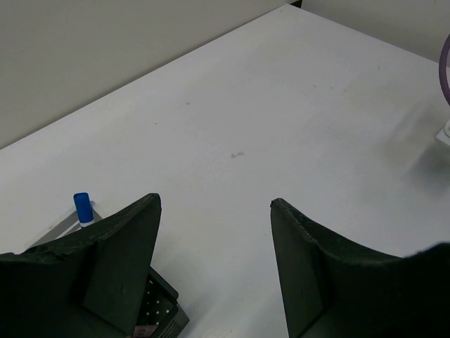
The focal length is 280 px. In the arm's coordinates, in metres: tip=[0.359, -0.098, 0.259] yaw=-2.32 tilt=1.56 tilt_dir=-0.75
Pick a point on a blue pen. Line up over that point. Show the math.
Blue pen: at (81, 200)
Where the gripper would land: (223, 308)
Offset right in the picture ≈ -0.151 m
Offset up in the picture ≈ 0.078 m
Picture right, in the arm's axes = (cos(yaw), sin(yaw)) = (cos(-2.32), sin(-2.32)) = (-0.681, -0.732)
Picture up, in the arm's axes = (-sin(yaw), cos(yaw)) = (0.732, -0.681)
Move = offset right × picture right + offset up × picture up = -0.151 × (-0.681, -0.732) + 0.078 × (0.732, -0.681) = (0.160, 0.057) m
New position = tip + move = (0.359, -0.098) + (0.160, 0.057) = (0.519, -0.041) m
Length of the move = √(0.160² + 0.057²) = 0.170 m
Lined up already (within 0.02 m)? 0.170 ≥ 0.02, so no
